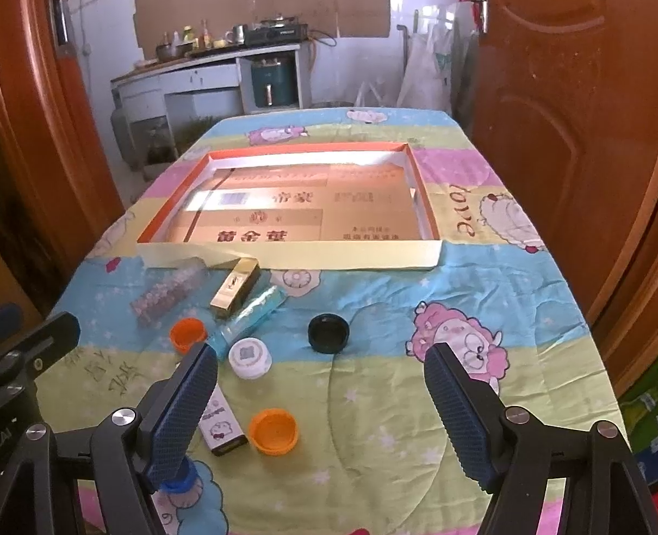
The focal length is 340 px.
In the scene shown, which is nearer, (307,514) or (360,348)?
(307,514)

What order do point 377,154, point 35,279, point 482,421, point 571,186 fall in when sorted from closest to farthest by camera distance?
point 482,421
point 35,279
point 377,154
point 571,186

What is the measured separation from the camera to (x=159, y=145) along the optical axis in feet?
6.271

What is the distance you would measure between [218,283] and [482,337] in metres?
0.235

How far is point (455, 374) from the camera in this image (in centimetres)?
9.1

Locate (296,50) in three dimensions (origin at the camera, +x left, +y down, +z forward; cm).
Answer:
(16.4, -110.5, 145.0)

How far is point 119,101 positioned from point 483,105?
7.057 ft

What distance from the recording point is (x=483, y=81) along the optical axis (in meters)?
0.915

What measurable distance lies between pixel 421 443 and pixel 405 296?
0.125 metres

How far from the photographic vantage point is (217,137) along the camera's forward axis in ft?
2.044

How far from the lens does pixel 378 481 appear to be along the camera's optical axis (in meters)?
0.167

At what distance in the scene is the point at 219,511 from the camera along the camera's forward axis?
0.154 meters

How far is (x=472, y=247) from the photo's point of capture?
0.319 m

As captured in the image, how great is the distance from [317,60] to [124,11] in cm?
157.9

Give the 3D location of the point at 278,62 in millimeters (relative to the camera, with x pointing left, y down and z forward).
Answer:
(279, -1130, 1598)

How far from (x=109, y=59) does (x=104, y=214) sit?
2.558m

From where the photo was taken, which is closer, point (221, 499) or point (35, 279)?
point (221, 499)

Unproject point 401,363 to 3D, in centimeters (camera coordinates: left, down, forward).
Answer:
(-5.2, 6.8, 22.9)

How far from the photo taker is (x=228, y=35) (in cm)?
174.9

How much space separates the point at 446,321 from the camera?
9.98 inches

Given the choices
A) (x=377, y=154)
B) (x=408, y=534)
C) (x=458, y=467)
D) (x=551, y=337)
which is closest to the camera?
(x=408, y=534)

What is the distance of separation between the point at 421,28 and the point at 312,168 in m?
1.962

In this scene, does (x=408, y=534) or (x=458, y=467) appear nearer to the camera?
(x=408, y=534)
